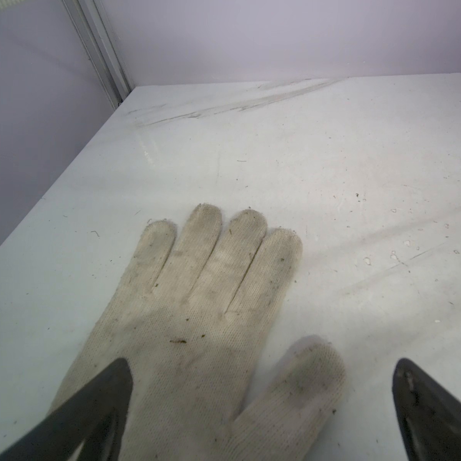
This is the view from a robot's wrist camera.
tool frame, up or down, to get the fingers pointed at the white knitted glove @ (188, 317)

Down

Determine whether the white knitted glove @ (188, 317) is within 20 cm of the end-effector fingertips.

Yes

